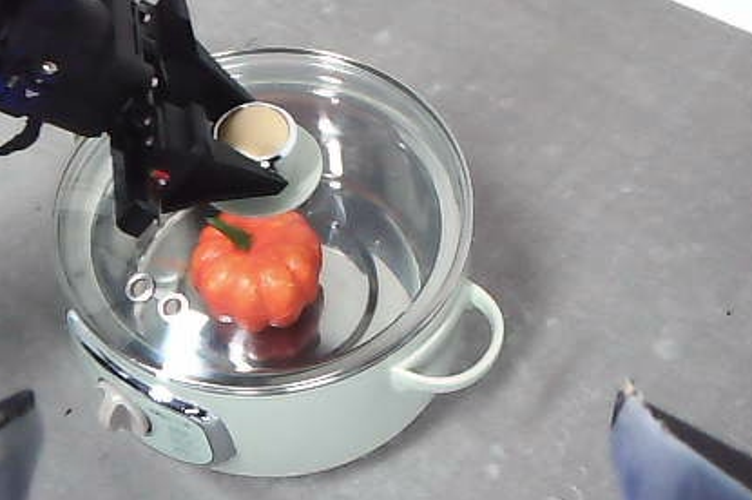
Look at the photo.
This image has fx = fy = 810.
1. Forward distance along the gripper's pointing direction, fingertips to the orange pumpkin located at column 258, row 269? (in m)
0.33 metres
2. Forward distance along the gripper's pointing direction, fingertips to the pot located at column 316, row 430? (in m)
0.26 metres
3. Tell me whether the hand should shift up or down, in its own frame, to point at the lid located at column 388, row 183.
down
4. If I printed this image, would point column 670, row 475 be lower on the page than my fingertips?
yes
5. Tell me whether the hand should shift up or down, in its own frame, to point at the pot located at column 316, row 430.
down
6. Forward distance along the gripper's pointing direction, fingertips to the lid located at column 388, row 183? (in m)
0.40 metres
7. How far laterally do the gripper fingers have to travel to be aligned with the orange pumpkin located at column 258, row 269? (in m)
0.04 metres to the left
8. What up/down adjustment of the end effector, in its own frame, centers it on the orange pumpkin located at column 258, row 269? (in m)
0.11 metres down
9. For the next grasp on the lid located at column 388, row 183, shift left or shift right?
right
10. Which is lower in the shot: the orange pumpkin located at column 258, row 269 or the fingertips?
the fingertips
